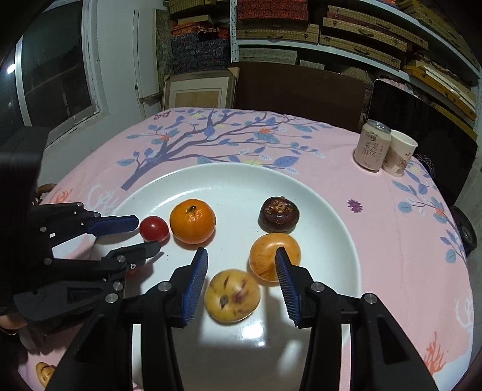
[request] A robot must accept the correct claim about distance to the camera. Which does it accept: the speckled yellow fruit seen at (231, 296) is nearer or the red tomato seen at (153, 228) is nearer?
[reply] the speckled yellow fruit is nearer
[request] With a dark bar growing down from the image's top, would the orange-yellow fruit seen at (193, 219) stay uncovered longer than the speckled yellow fruit seen at (231, 296)?
[reply] no
